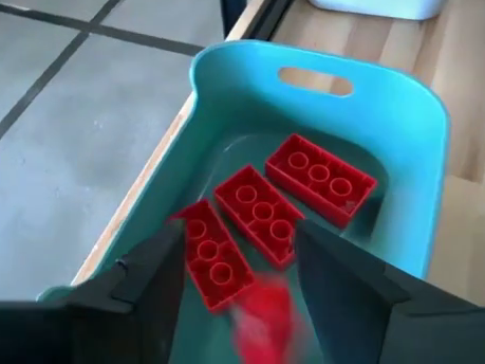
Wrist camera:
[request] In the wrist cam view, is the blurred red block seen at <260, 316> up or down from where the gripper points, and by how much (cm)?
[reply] down: 8.3 cm
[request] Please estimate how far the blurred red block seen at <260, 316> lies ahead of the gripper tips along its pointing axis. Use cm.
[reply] 5.6 cm
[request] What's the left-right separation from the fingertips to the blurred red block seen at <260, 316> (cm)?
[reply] right: 1.5 cm
